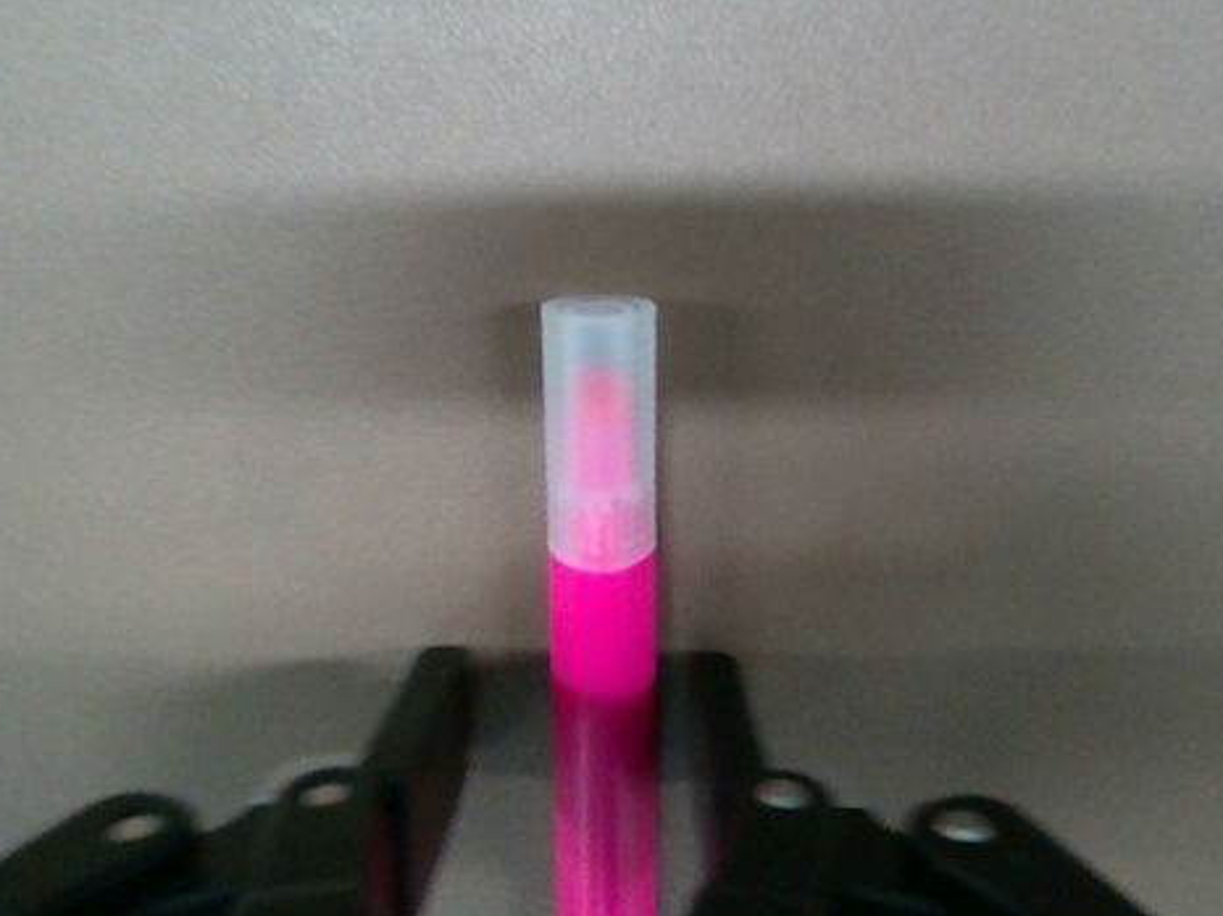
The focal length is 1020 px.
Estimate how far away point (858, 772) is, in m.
0.153
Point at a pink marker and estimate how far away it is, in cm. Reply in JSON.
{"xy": [598, 340], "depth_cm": 13.3}
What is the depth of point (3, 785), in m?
0.156
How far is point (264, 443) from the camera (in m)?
0.144
